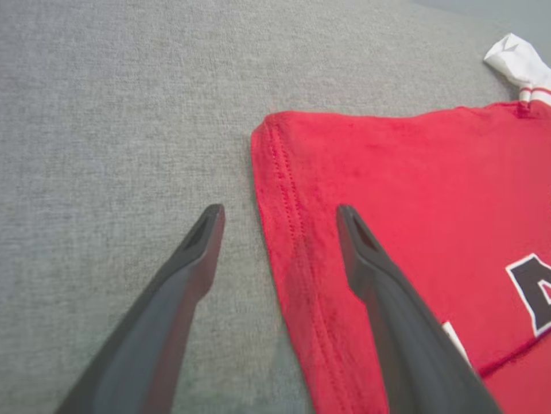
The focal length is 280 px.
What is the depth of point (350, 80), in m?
0.195
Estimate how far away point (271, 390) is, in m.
0.113
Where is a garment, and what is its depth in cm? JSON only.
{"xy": [490, 190], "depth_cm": 18.8}
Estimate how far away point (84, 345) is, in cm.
10.1
